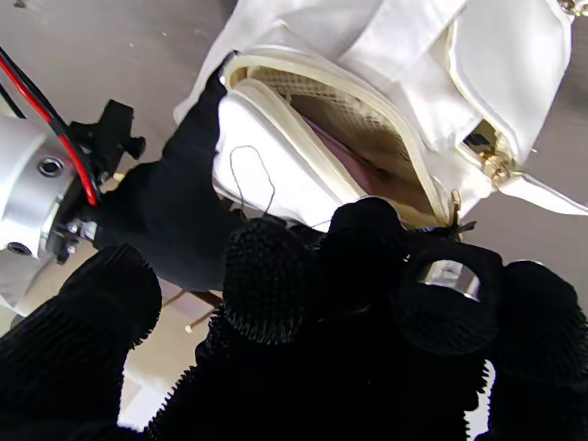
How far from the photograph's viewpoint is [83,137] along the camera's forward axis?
10.44 inches

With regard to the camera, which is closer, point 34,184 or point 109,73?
point 34,184

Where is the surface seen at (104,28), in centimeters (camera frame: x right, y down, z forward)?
(-19.2, -19.4, 41.3)

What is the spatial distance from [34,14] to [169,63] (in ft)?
0.691

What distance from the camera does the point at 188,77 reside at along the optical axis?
41.0 cm

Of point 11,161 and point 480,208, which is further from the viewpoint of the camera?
point 480,208

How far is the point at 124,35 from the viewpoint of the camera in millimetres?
403

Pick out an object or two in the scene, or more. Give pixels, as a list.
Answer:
- thin dark necklace chain (233, 169)

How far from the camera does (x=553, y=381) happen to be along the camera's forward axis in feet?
0.315

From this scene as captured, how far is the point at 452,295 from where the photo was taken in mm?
94

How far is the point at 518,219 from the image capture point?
33.2 centimetres

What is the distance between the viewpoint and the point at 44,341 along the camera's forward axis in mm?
81

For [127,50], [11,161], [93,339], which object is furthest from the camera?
[127,50]

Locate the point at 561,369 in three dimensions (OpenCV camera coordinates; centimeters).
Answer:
(6.0, 3.3, 9.5)

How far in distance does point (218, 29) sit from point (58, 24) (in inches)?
10.41

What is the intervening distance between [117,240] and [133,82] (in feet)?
1.020

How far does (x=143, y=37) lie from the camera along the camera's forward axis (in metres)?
0.389
